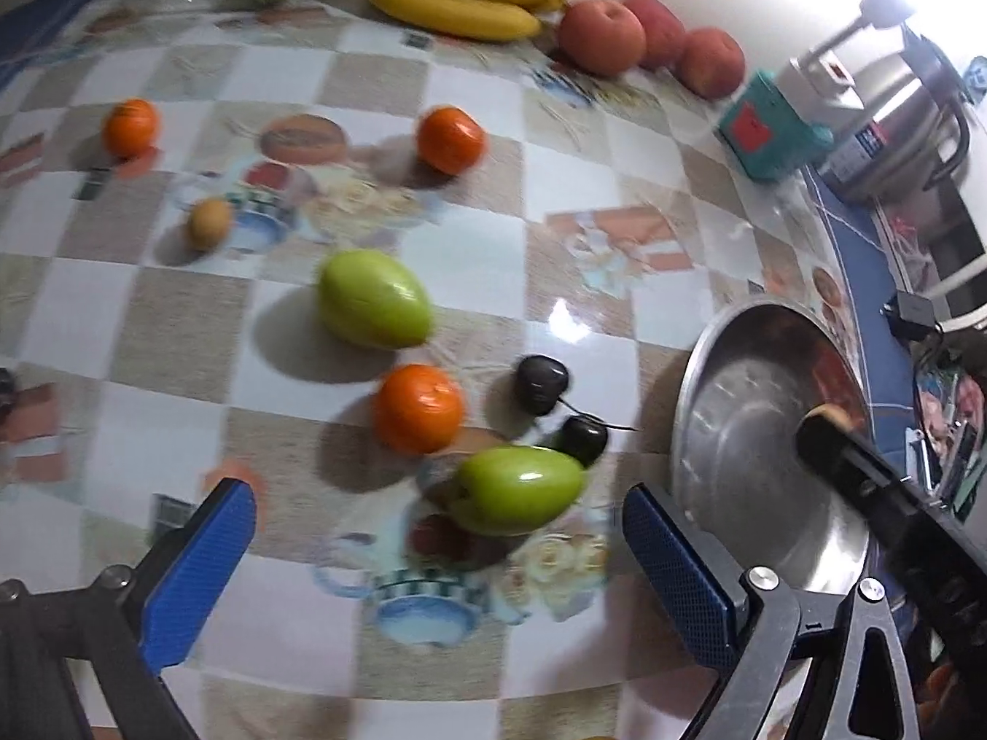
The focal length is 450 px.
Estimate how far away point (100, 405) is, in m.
0.165
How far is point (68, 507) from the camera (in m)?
0.146
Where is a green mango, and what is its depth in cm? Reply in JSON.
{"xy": [507, 491], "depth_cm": 15.8}
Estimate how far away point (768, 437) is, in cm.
22.8
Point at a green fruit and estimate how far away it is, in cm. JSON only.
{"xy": [374, 303], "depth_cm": 17.3}
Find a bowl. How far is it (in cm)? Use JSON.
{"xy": [762, 362], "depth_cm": 24.3}
